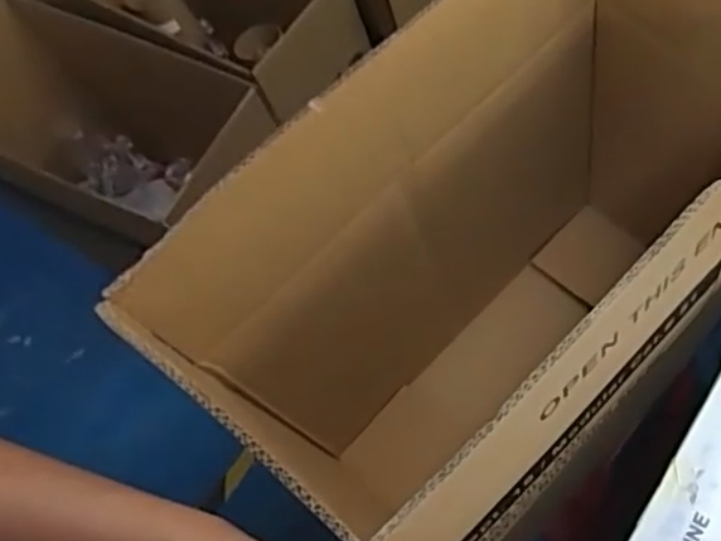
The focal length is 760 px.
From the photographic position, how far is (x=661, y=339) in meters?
0.592

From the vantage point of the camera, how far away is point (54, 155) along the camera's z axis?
4.735ft

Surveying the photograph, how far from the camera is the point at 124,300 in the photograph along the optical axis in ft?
1.756

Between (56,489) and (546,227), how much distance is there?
2.197 ft

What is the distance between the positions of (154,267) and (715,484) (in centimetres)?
43.3

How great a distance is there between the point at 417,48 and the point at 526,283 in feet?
1.498

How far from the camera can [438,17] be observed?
561 millimetres

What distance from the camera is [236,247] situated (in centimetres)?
58.5

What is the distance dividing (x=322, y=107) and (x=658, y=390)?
20.87 inches

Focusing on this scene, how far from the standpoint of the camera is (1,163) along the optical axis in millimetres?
1302

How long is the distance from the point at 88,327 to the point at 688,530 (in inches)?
52.93

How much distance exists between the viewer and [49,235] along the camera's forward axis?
5.681ft

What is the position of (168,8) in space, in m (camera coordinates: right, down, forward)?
(-0.304, -0.442, 1.510)

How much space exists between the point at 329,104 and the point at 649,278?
247mm

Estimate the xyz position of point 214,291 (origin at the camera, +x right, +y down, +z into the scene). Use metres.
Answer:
(-0.096, 0.019, 0.594)

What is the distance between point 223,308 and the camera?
1.998ft

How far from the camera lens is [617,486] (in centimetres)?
91.9

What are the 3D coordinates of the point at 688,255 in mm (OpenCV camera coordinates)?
(222, -12, 488)
